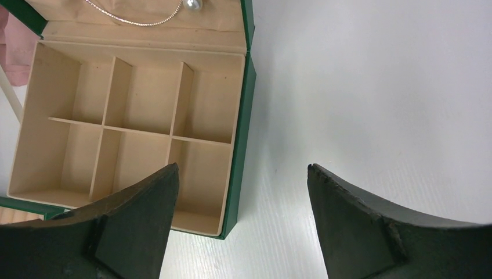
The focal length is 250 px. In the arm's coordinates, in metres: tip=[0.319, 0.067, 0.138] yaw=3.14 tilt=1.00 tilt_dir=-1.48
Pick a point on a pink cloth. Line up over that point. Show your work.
Pink cloth: pixel (19, 39)
Going straight down, the gripper lands at: (260, 168)
Offset right in the image: about -0.253 m
Offset up in the image: about 0.138 m
Image right, in the arm's axes = (cos(yaw), sin(yaw)) = (cos(3.14), sin(3.14)) = (-1.000, 0.002)
Image up, in the arm's axes = (-sin(yaw), cos(yaw)) = (-0.002, -1.000)
Move = offset right * image right + offset up * image up = -0.253 * (-1.000, 0.002) + 0.138 * (-0.002, -1.000) = (0.253, -0.139) m
Goal = tip + move = (0.319, 0.067) + (0.253, -0.139) = (0.572, -0.072) m
Length of the move = sqrt(0.253^2 + (-0.139)^2) = 0.289 m
Lined up before moving (within 0.02 m)? 0.289 >= 0.02, so no
